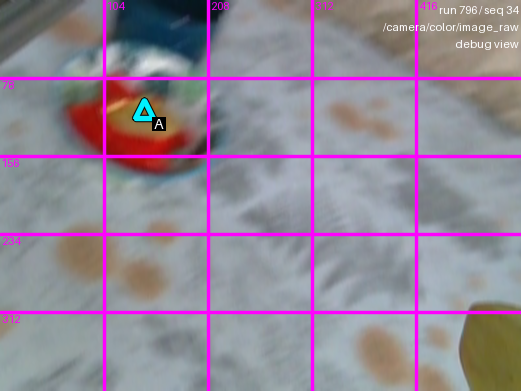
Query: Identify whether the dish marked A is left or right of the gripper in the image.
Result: Left.
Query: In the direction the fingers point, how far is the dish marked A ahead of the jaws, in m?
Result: 0.273 meters.
